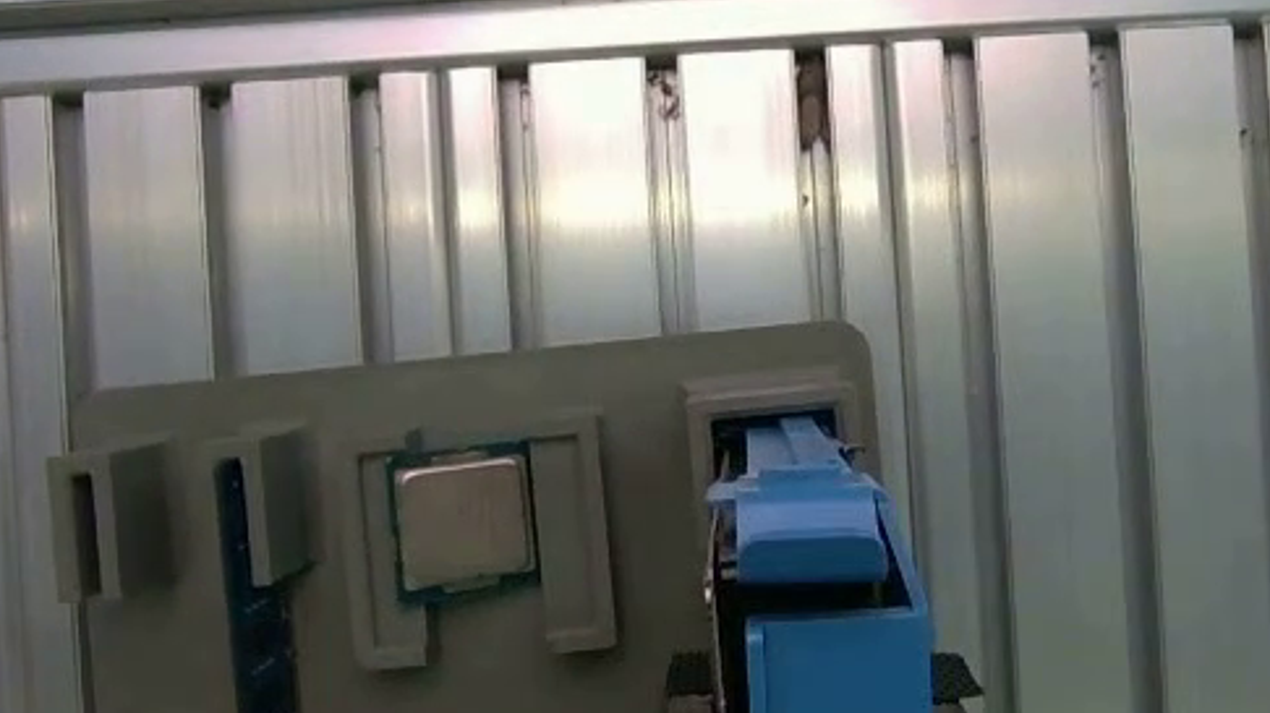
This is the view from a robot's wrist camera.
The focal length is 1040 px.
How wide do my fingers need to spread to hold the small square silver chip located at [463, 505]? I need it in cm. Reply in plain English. The real-world width of the small square silver chip located at [463, 505] is close to 3.1 centimetres.
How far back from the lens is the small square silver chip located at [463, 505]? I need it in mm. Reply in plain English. The distance between the lens and the small square silver chip located at [463, 505] is 257 millimetres.
